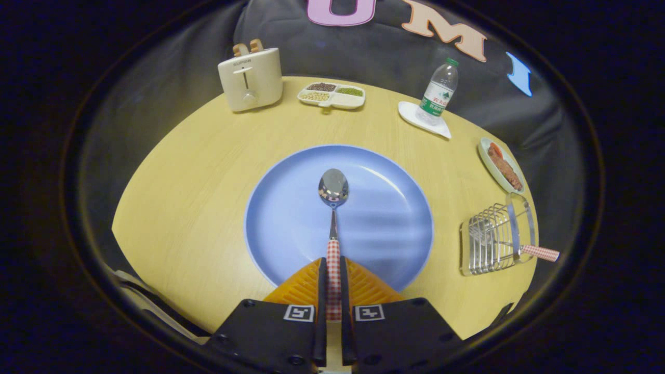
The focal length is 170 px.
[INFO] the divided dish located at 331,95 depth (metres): 0.337
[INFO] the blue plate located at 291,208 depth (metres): 0.191
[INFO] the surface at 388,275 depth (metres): 0.152
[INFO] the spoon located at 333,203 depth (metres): 0.196
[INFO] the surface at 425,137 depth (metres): 0.310
